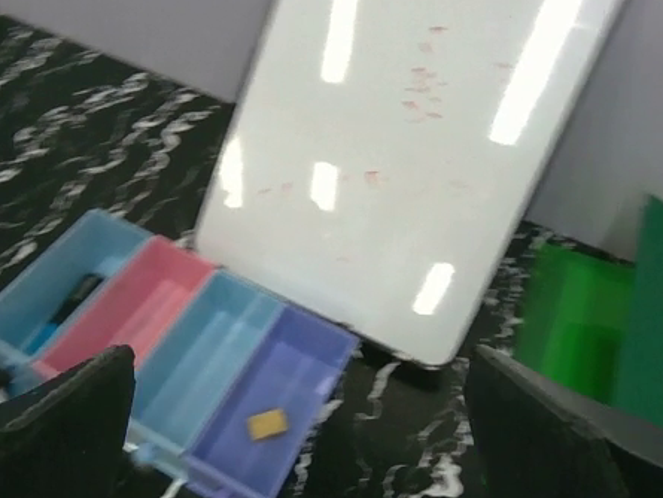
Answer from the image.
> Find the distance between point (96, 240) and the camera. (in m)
Seen from the camera, point (96, 240) lies at a depth of 0.595 m.
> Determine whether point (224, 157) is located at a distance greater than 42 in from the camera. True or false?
False
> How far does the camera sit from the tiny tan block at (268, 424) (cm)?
In camera coordinates, the tiny tan block at (268, 424) has a depth of 51.4 cm.
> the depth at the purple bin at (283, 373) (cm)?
The camera sees the purple bin at (283, 373) at a depth of 56.1 cm.
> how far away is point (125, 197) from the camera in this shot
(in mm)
Point (125, 197) appears at a camera distance of 685 mm.
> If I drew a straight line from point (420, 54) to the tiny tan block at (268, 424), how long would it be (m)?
In the real scene, point (420, 54) and the tiny tan block at (268, 424) are separated by 0.362 m, point to point.
